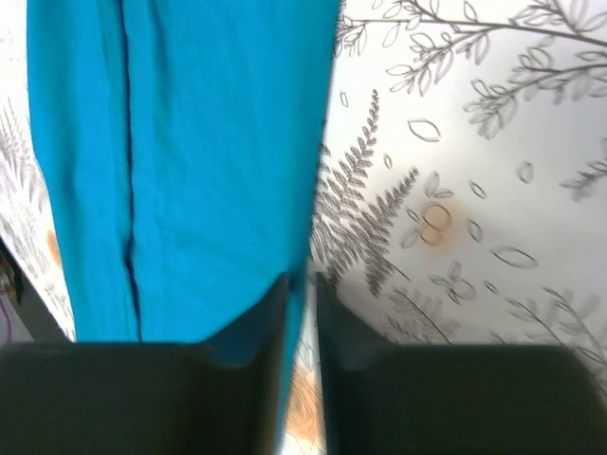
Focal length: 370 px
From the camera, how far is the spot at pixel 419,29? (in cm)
About 10.4 cm

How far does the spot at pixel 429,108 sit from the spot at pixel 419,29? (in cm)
About 2.2 cm

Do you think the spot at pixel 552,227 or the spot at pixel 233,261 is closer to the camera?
The spot at pixel 552,227

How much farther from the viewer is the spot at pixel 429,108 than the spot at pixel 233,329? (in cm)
About 2.0 cm

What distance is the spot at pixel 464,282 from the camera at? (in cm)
About 11.6 cm

